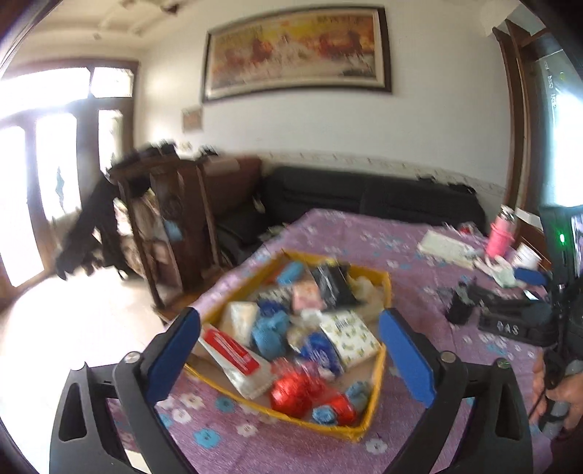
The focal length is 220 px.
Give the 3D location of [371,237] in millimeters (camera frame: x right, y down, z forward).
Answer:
(254, -24, 674)

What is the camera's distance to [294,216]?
5.670ft

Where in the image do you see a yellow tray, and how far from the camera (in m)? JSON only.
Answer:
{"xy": [387, 288], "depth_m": 0.361}

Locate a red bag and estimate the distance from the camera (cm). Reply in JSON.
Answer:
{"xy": [292, 392], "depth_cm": 18.6}

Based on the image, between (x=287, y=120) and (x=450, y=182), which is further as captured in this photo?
(x=287, y=120)

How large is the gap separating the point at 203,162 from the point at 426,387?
98.9 centimetres

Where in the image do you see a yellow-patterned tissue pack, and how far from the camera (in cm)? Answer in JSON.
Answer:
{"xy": [352, 337], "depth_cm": 26.2}

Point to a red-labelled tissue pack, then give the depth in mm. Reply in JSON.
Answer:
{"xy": [233, 352], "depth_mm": 235}

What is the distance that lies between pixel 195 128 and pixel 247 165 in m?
1.00

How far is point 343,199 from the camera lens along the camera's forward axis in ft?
5.39

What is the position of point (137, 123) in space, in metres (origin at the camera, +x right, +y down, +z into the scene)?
(-2.177, -1.737, 2.296)

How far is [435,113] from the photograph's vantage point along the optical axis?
131.9 cm

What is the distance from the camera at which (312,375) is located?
0.20 meters

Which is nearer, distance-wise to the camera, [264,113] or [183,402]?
[183,402]

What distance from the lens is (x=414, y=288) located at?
1.365 ft

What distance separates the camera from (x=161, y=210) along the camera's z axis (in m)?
0.72

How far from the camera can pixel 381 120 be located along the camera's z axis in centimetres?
152.3

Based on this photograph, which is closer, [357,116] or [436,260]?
[436,260]

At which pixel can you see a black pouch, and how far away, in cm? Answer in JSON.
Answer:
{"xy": [332, 284], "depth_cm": 33.3}

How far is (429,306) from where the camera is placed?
362mm

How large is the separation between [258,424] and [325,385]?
3.27 inches

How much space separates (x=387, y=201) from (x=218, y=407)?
1637 mm
